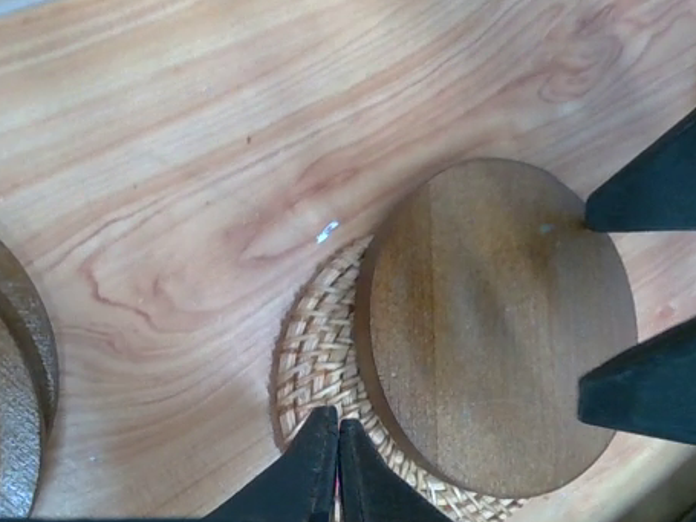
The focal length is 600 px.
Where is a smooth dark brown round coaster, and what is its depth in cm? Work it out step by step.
Pixel: (490, 299)
Edges: (453, 483), (533, 167)
Apparent size = √((533 - 453)² + (483 - 167)²) = 326 px
Actual size ≈ 11.0 cm
Distance = focal length · actual size / apparent size = 600 · 11.0 / 326 = 20.2 cm
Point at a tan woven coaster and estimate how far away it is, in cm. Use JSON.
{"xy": [317, 372], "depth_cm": 18.3}
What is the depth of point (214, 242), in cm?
17.6
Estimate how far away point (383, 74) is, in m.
0.195
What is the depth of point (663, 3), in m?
0.235
